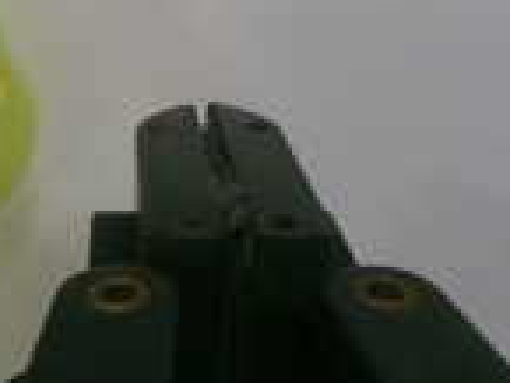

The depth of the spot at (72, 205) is 16.1 cm.
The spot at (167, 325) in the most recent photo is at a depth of 6.7 cm.
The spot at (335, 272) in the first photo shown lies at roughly 7.8 cm from the camera.
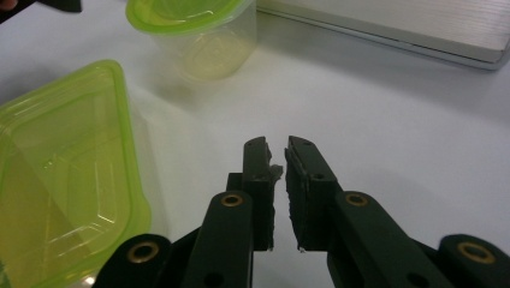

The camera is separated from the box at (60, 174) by 20.8 cm.
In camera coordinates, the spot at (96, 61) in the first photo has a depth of 17.4 cm.
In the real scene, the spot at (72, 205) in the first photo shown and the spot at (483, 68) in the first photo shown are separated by 9.0 cm, point to point.
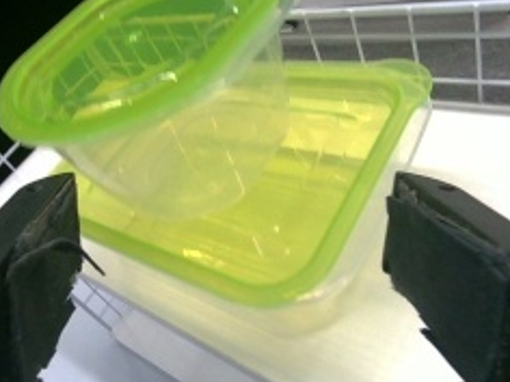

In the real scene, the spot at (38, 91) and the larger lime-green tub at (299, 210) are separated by 10.5 cm, point to point.
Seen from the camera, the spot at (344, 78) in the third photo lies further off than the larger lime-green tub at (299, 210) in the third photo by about 2.8 cm.
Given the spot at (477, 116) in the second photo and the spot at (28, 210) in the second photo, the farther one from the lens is the spot at (28, 210) in the second photo.
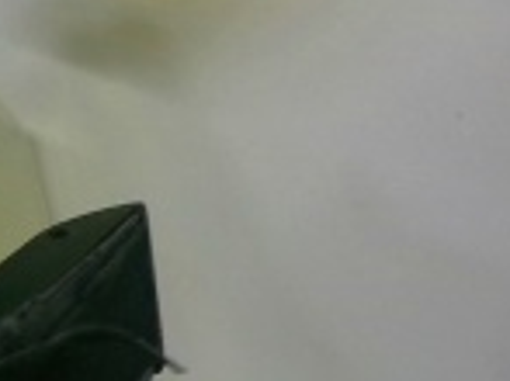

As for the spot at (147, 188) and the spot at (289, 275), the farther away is the spot at (147, 188).
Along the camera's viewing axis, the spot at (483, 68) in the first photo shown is 16.5 cm out.
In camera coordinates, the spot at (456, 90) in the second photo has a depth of 17.2 cm.
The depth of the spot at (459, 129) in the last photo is 16.2 cm.
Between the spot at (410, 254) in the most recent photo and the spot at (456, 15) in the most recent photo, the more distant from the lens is the spot at (456, 15) in the most recent photo.
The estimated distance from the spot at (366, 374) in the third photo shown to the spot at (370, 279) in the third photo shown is 3.6 cm.
